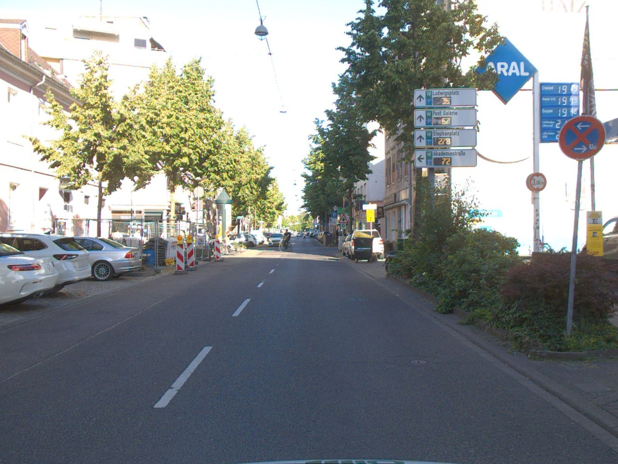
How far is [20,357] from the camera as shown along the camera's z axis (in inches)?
326

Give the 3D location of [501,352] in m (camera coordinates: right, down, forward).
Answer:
(2.50, 1.48, 8.06)

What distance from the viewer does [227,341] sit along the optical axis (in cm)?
901

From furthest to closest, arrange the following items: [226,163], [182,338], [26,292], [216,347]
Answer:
1. [226,163]
2. [26,292]
3. [182,338]
4. [216,347]

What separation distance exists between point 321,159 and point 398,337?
3563 centimetres

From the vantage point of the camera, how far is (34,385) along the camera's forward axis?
6.74 metres

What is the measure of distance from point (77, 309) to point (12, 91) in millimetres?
17099

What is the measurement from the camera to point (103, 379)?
6897 mm

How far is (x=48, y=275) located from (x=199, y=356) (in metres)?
6.47

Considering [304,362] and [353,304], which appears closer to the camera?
[304,362]

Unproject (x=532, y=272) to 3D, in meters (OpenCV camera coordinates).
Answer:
(3.19, 0.55, 8.85)

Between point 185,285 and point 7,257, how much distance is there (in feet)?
22.6

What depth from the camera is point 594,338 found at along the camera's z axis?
7.76 m

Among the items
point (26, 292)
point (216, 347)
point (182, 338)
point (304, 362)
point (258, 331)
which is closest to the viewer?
point (304, 362)

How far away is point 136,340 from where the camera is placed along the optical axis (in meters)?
9.28

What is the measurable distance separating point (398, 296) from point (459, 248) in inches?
89.6

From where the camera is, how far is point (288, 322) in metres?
10.9

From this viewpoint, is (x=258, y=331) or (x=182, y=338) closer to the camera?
(x=182, y=338)

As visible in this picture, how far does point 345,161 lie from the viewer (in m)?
45.3

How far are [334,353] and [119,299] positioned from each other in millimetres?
8610

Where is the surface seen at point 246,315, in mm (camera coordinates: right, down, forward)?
(-1173, 1497, 11735)

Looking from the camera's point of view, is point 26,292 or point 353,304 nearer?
point 26,292

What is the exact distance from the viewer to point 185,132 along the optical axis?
34.2m
